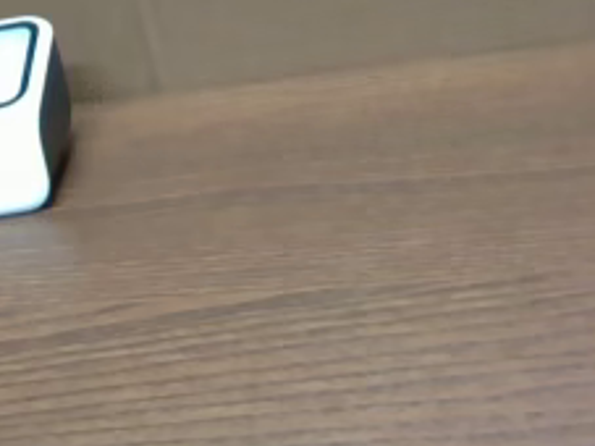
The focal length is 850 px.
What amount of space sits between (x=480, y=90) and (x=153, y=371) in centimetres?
30.4

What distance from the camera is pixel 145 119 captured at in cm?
60.9

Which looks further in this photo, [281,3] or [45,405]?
[281,3]

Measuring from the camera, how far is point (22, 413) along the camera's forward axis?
0.372 meters

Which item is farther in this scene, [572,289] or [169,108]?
[169,108]

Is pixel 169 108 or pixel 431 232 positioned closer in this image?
pixel 431 232

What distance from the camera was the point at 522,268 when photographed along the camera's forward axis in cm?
41.2

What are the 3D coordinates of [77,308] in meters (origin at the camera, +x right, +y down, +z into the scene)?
(-0.113, 0.043, 0.430)

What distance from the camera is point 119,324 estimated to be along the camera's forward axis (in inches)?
16.34

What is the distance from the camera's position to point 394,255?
0.435 m

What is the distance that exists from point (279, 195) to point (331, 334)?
4.91 inches

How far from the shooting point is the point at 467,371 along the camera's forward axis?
0.362 meters

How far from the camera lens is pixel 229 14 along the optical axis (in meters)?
0.613

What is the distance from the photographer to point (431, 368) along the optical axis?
366 millimetres

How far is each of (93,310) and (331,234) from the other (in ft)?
0.426

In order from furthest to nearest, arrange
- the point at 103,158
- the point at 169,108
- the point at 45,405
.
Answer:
the point at 169,108
the point at 103,158
the point at 45,405

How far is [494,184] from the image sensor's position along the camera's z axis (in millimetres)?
475

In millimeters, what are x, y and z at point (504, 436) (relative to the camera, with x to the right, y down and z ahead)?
(74, 77, 333)

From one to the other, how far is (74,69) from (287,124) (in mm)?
189

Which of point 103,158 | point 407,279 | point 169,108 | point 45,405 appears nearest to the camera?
point 45,405

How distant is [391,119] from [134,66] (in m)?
0.211

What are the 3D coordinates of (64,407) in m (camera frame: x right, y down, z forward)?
(-0.103, 0.080, 0.372)

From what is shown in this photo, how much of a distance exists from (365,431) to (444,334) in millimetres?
63
